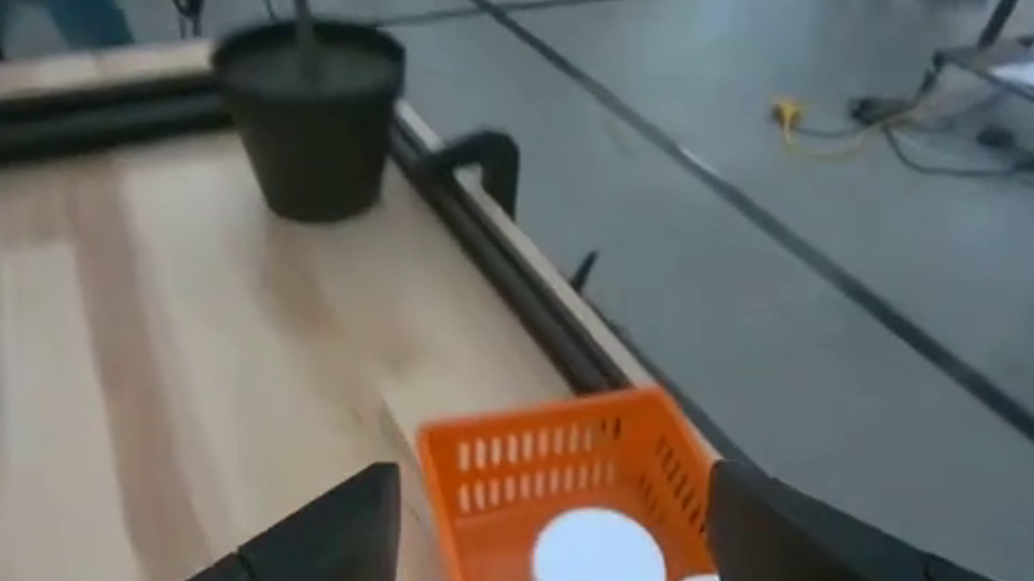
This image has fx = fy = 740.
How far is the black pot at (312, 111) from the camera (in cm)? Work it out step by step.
Actual size ≈ 9.0 cm
Edges: (237, 121), (390, 121)
Size in the image = 390 - 237 = 153 px
Distance = focal length · actual size / size in the image = 740 · 9.0 / 153 = 43.5 cm
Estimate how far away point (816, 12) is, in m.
3.312
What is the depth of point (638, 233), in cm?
198.7
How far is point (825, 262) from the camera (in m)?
1.953
